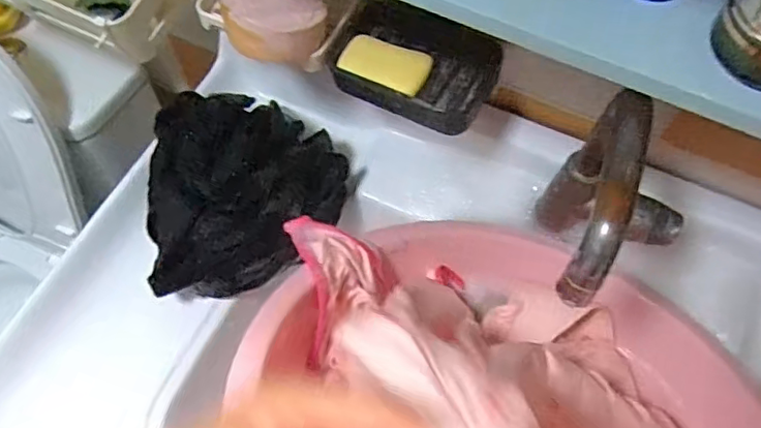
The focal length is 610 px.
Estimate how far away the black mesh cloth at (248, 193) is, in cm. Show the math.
Edges: (228, 93), (228, 298)
Actual span ≈ 19.7 cm
Span in the image = 298 − 93 = 205 px
Depth = focal length × actual span / span in the image = 610 × 19.7 / 205 = 58.6 cm
